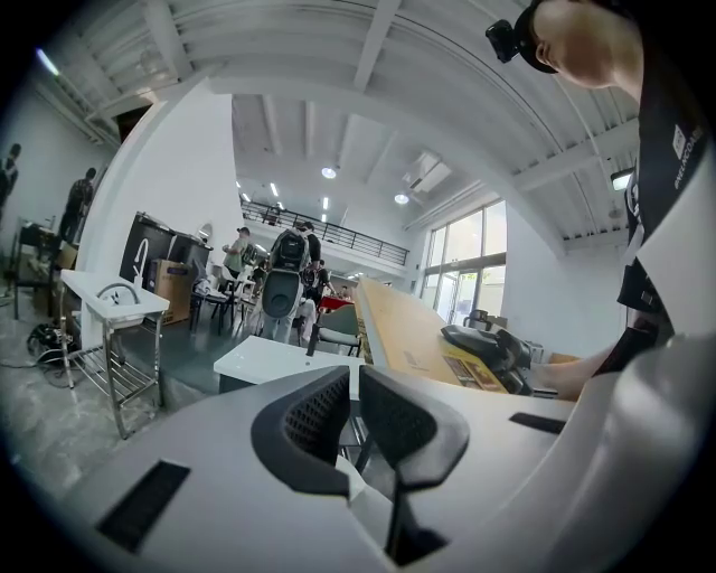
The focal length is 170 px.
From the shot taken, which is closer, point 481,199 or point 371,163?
point 481,199

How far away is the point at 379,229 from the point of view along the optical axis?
688.5 centimetres

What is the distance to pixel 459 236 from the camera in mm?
5156

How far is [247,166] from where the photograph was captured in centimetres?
559.4

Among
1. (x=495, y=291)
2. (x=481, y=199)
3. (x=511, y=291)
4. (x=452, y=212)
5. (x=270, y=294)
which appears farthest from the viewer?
(x=452, y=212)

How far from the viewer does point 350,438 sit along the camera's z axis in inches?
28.40

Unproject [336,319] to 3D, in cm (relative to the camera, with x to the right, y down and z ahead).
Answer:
(-19.9, 34.2, 150.4)

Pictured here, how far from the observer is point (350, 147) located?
191.94 inches

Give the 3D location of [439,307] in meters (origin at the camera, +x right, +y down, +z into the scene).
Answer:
(2.730, 0.842, 5.273)

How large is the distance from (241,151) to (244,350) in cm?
858.4

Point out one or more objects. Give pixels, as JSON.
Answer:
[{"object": "book", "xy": [408, 330]}]

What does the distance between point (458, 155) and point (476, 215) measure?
14.905 ft

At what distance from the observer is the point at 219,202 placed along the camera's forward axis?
2785 mm

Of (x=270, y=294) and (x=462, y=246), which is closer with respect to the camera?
(x=270, y=294)

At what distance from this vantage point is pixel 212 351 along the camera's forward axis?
4.157 feet

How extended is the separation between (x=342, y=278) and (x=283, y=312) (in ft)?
19.09

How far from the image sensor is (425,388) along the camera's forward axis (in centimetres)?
7.4

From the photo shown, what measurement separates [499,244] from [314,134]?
22.473ft
